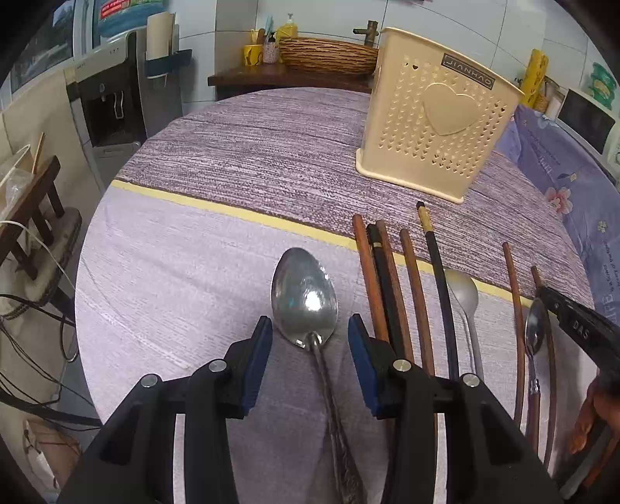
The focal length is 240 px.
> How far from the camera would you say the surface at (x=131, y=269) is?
5.4 in or so.
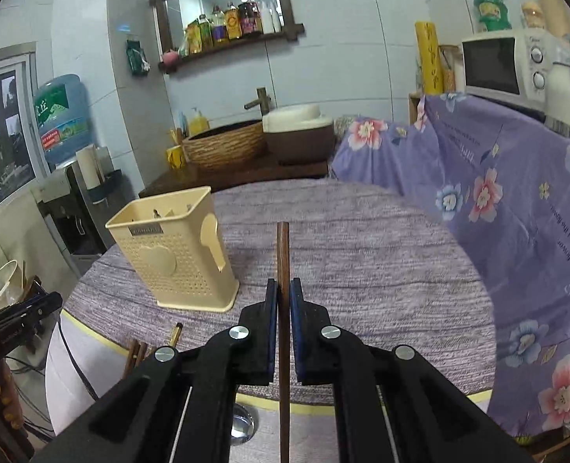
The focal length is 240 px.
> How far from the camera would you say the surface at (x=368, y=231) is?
15.8 in or so.
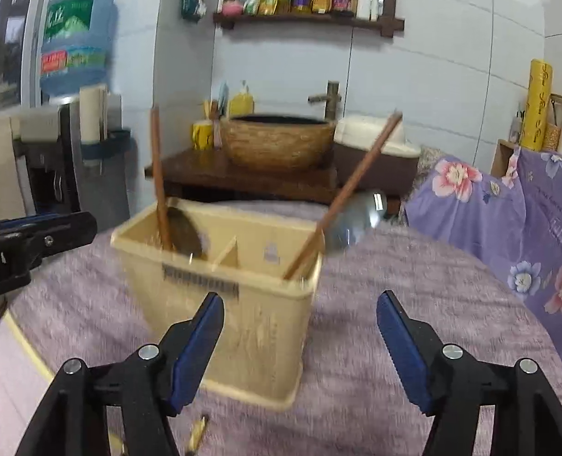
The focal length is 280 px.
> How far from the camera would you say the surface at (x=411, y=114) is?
38.4 in or so.
